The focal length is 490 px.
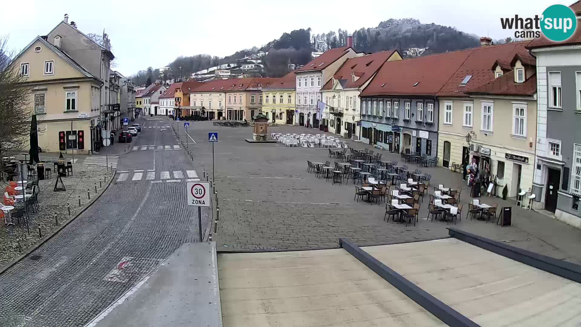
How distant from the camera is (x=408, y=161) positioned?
37438 millimetres

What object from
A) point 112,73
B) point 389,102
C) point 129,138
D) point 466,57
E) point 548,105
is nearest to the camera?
point 548,105

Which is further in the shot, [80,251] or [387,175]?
[387,175]

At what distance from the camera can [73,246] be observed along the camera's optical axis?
15453 mm

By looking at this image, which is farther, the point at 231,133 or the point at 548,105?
the point at 231,133

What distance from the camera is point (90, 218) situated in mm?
19219

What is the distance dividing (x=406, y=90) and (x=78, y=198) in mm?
28992

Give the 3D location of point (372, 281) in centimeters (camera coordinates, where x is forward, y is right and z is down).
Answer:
(812, 135, 195)

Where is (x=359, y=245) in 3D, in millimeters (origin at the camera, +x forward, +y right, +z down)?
(11180, 1569, 1866)

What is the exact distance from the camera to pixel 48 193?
24234 millimetres

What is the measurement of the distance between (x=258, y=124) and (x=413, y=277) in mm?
45032

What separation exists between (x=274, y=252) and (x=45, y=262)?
25.6 ft

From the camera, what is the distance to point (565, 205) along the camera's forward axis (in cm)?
1956

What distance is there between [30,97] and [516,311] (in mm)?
39854

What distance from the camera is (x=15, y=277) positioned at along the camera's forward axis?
12.8 metres

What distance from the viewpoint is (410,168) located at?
34.2 meters

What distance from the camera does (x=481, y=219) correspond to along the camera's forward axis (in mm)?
19875

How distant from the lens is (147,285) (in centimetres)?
712

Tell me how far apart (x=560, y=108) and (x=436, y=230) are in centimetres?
770

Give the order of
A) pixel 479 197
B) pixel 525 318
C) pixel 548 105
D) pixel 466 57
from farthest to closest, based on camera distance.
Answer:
pixel 466 57, pixel 479 197, pixel 548 105, pixel 525 318

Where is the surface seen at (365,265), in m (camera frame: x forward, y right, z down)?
(9.05, 1.39, 1.88)

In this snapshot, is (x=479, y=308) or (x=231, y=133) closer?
(x=479, y=308)

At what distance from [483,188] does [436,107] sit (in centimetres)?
1193
